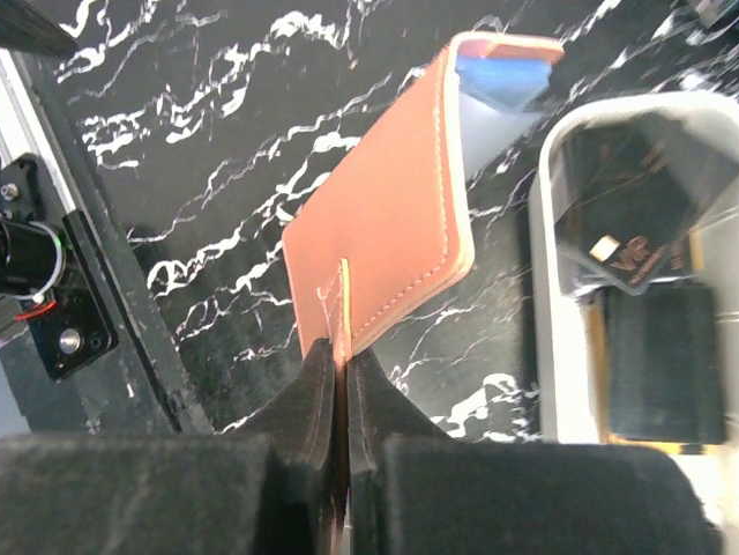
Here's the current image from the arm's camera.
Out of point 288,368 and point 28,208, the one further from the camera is point 28,208.
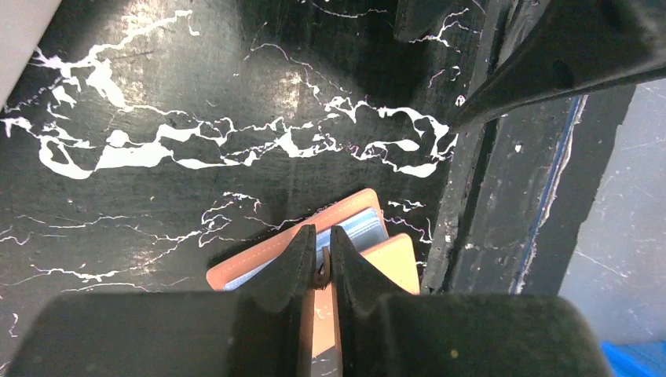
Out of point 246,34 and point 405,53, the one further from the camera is point 405,53.
